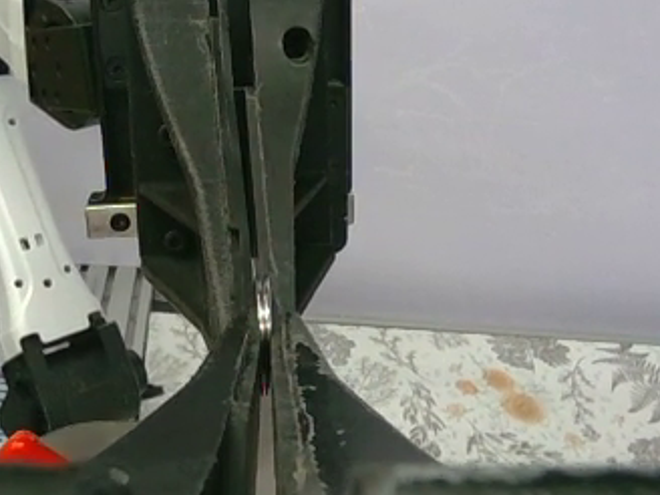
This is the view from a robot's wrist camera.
distance camera to the point at (427, 439):
70.3 cm
nearer item, the point at (459, 93) vs the point at (137, 379):
The point at (137, 379)
sensor-to-point at (592, 87) distance:
79.5 cm
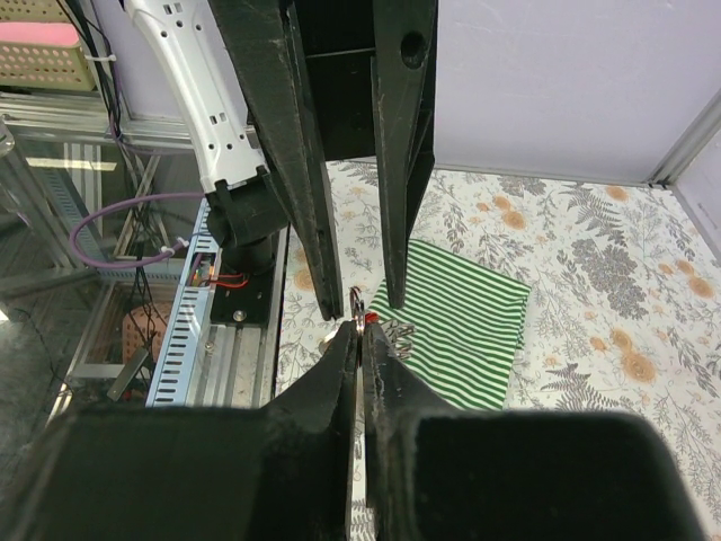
distance camera to the point at (491, 340):
55.5 cm
nearer item, the point at (364, 108) vs the point at (542, 408):
The point at (364, 108)
sensor-to-point at (568, 97) distance:
74.5 cm
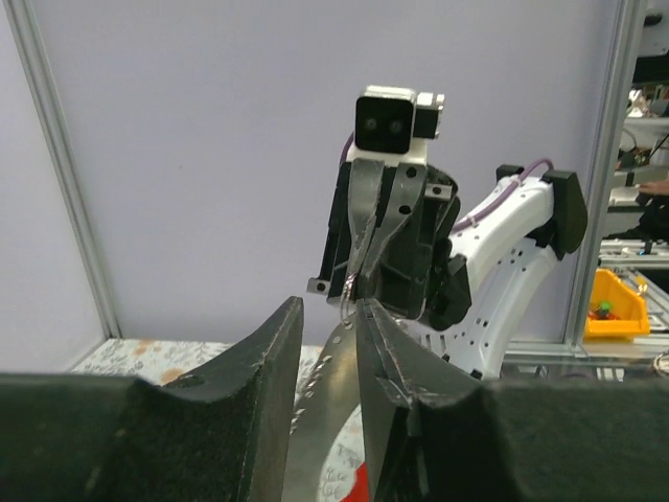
distance camera to the point at (90, 341):
92.4 cm
nearer item, the point at (244, 369) vs the point at (647, 361):
The point at (244, 369)
sensor-to-point at (410, 390) distance:
6.9 cm
